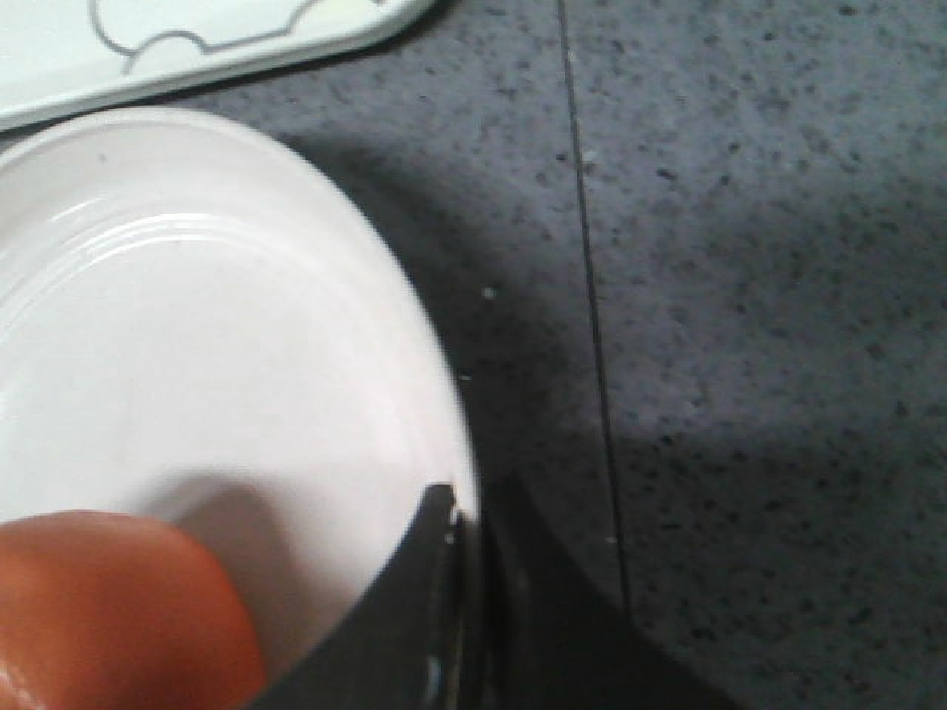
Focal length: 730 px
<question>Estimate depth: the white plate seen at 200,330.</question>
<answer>around 168 millimeters</answer>
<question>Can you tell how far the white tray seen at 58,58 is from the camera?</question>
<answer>around 232 millimeters</answer>
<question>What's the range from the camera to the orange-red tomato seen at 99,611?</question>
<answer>around 116 millimeters</answer>
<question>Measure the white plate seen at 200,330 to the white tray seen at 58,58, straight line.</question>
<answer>around 128 millimeters</answer>
